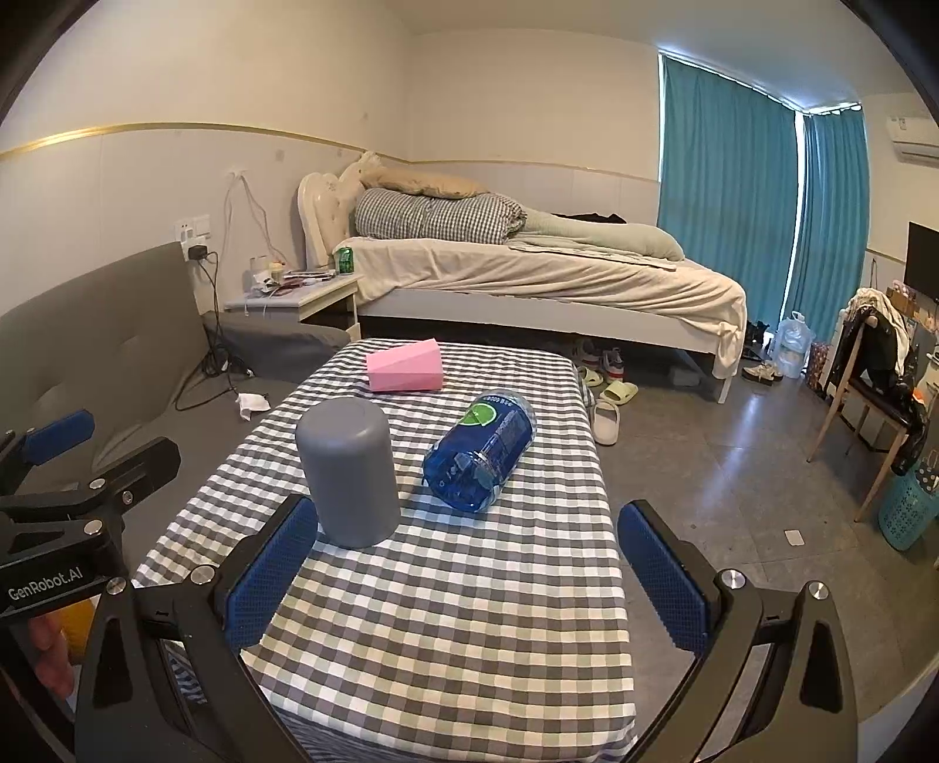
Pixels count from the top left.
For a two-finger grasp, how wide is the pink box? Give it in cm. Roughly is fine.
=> approx. 6cm
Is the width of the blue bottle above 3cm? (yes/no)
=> yes
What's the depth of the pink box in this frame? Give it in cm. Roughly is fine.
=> approx. 45cm
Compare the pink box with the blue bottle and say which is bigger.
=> the blue bottle
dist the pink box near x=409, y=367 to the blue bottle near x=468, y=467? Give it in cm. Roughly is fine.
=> approx. 22cm
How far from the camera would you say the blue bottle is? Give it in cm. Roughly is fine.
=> approx. 27cm
